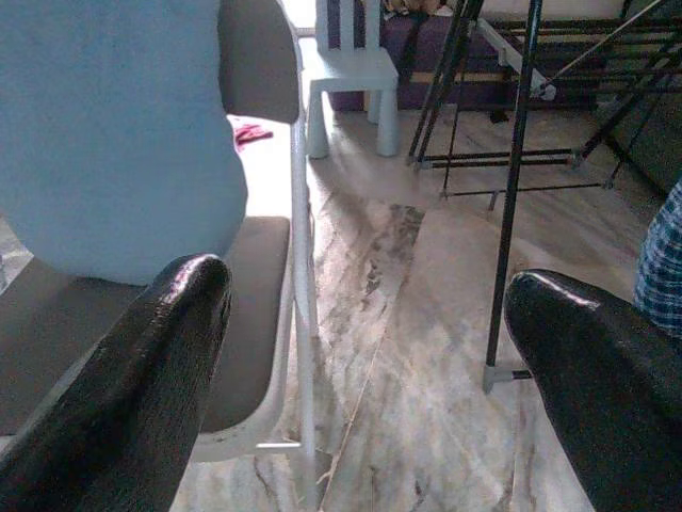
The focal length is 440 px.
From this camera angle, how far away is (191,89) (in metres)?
0.437

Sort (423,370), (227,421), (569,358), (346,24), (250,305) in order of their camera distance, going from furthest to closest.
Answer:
1. (346,24)
2. (423,370)
3. (250,305)
4. (227,421)
5. (569,358)

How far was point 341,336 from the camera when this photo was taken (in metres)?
0.927

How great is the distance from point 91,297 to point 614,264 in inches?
43.72

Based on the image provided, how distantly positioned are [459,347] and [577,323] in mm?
873

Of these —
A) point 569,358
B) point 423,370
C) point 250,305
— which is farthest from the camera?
point 423,370

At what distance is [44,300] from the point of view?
508 millimetres

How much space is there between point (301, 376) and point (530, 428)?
0.464m

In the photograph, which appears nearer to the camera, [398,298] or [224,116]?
[224,116]

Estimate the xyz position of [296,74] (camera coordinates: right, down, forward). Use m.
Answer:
(-0.053, -0.200, 0.483)

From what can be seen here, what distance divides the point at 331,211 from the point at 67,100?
83.1 centimetres

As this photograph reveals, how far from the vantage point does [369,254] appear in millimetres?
1105

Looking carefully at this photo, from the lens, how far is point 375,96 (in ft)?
4.747

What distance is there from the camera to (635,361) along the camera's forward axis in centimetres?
6.4

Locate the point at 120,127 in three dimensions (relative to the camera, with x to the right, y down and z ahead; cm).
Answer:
(-22.6, -12.9, 44.1)

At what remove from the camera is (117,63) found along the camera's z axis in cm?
41.9

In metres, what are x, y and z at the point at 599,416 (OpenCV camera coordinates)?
(0.041, 0.026, 0.071)

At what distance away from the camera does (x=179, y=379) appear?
0.071 metres

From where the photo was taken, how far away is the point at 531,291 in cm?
9.3

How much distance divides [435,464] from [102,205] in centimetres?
64.3

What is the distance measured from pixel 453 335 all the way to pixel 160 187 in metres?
0.674

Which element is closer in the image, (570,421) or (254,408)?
(570,421)

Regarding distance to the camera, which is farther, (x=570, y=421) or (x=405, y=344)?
(x=405, y=344)
